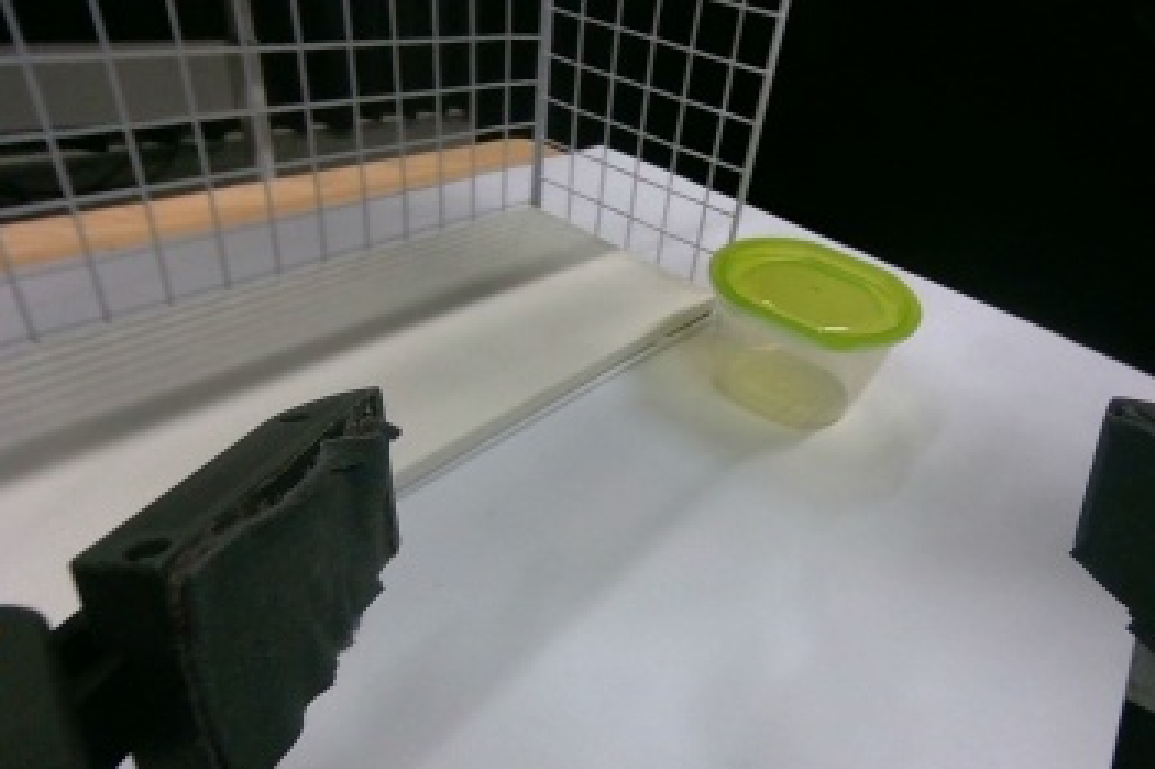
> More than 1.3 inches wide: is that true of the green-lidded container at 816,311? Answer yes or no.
Yes.
